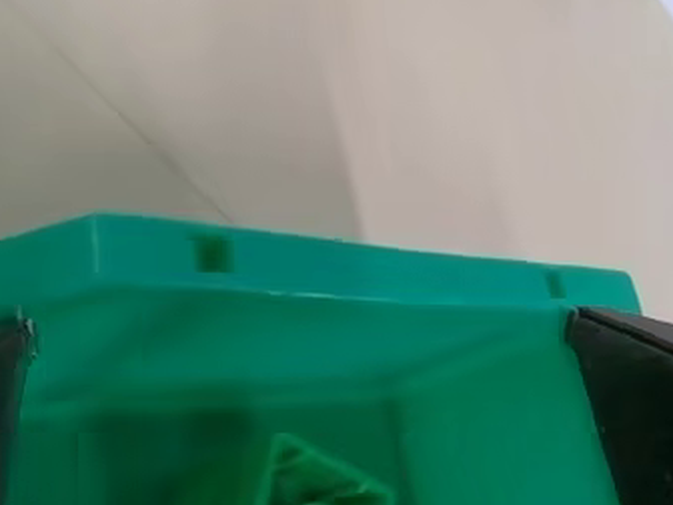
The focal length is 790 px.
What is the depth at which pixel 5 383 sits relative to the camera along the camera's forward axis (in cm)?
8.5

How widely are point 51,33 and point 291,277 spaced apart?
0.151 m

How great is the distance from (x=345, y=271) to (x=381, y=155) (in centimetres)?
18.5

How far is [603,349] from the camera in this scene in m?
0.097

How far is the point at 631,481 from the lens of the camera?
0.088 meters

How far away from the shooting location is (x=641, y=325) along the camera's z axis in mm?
94

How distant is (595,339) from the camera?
0.099 meters

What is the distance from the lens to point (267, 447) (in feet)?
0.609

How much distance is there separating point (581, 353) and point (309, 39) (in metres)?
0.236

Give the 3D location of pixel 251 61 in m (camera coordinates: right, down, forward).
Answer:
(-0.032, -0.070, 0.289)

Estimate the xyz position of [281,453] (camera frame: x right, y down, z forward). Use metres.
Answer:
(-0.013, 0.048, 0.187)

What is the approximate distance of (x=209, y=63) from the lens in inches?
10.81

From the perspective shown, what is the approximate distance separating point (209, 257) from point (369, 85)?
0.733 feet

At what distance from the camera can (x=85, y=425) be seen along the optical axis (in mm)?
185

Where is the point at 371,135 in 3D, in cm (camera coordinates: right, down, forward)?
(1.3, -4.7, 31.9)

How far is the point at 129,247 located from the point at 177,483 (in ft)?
0.363

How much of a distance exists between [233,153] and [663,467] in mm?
205

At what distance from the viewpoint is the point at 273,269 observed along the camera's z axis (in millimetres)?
125
